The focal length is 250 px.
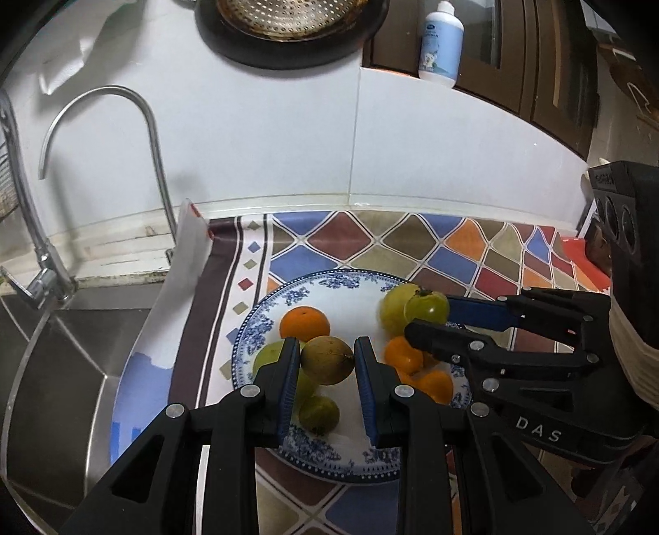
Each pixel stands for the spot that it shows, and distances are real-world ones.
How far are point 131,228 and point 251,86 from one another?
27.9 cm

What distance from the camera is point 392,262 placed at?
330mm

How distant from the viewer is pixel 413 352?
189 mm

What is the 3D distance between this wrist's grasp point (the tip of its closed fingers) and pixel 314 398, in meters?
0.059

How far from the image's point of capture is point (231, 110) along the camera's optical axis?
0.247 meters

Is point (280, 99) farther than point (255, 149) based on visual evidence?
No

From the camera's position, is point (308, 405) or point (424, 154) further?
point (424, 154)

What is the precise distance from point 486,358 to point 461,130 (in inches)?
14.24

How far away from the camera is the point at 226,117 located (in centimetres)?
25.2

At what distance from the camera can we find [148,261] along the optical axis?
1.029 feet

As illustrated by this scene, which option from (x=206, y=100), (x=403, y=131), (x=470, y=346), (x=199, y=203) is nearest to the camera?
(x=470, y=346)

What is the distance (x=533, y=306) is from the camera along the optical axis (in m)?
0.114

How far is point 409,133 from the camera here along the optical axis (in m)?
0.299

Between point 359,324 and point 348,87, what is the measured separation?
0.935ft

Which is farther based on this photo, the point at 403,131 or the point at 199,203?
the point at 199,203

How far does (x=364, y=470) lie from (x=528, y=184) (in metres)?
0.556

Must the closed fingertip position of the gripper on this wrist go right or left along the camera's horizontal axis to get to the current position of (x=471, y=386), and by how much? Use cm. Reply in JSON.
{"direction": "right", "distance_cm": 6.1}

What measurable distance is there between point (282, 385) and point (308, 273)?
0.226 metres

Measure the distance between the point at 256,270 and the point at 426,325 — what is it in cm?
22.6

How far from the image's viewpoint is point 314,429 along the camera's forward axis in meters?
0.150

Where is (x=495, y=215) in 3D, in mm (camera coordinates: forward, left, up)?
(393, -321, 123)

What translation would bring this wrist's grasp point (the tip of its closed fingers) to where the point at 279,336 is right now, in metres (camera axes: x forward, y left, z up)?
(0.090, 0.043, -0.016)

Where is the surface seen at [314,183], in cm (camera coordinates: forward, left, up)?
(33.4, 1.7, 13.4)

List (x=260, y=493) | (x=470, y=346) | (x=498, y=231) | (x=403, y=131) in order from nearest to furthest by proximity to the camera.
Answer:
(x=470, y=346) → (x=260, y=493) → (x=403, y=131) → (x=498, y=231)

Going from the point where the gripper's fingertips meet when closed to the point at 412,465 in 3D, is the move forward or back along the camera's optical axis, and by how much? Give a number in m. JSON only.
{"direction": "back", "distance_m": 0.084}

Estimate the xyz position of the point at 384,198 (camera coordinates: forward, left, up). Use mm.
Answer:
(363, -88, 123)

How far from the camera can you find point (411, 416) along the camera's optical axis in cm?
6.5
